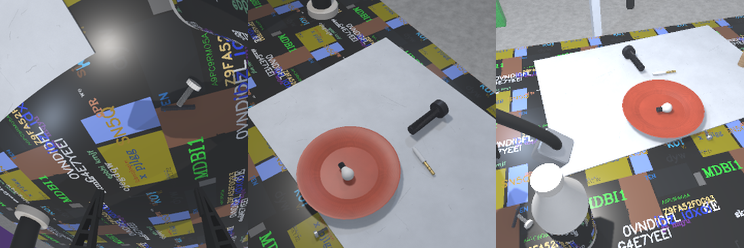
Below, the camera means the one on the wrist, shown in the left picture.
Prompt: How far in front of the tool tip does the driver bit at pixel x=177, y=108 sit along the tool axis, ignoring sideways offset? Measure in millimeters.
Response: About 76 millimeters.

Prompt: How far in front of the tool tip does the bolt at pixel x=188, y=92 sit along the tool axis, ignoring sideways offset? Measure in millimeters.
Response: About 71 millimeters.

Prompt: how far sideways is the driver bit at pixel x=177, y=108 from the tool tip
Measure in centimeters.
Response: From here, 3.1 centimeters to the right.

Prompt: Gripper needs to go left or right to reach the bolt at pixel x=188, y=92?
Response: For the bolt at pixel x=188, y=92, it's right.

